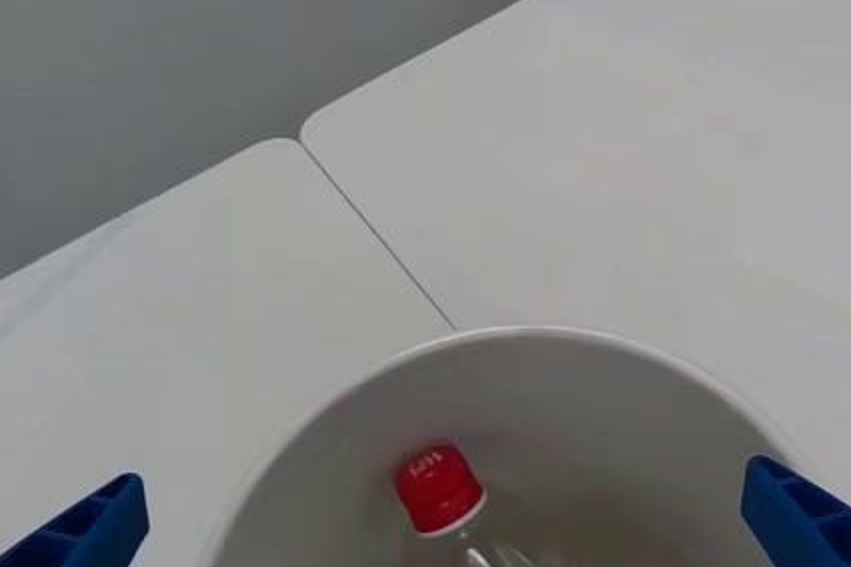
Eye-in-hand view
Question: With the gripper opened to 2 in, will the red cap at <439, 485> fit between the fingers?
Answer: Yes.

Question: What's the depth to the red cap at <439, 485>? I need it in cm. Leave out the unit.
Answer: 31

